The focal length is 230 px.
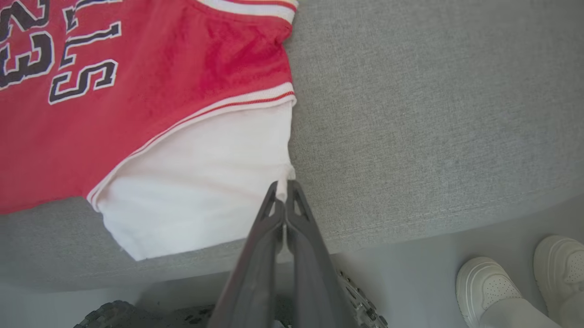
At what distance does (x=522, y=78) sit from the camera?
15.4 cm

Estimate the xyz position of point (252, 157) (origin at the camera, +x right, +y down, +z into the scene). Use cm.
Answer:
(-2.9, -1.8, 16.5)

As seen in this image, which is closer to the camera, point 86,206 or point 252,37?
point 252,37

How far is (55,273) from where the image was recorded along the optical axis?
19.5 centimetres

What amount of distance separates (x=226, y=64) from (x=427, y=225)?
0.194 metres

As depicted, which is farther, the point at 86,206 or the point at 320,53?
the point at 86,206

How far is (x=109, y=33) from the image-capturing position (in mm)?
175

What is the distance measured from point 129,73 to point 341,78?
163 mm

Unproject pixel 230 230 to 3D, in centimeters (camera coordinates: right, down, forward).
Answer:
(-4.7, 3.8, 17.1)

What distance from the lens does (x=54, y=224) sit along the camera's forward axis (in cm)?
19.2

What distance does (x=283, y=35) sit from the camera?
16.2cm

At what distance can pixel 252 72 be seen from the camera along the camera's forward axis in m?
0.167

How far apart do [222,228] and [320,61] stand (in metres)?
0.145

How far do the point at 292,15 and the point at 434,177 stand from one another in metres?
0.157

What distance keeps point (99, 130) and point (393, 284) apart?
0.521m

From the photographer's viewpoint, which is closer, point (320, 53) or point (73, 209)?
point (320, 53)

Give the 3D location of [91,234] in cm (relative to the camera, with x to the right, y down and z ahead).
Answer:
(-17.6, 4.7, 18.9)

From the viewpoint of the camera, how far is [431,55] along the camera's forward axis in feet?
0.522

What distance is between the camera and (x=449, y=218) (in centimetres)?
16.6

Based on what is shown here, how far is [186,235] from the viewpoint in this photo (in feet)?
0.572

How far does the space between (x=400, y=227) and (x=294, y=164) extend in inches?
3.71
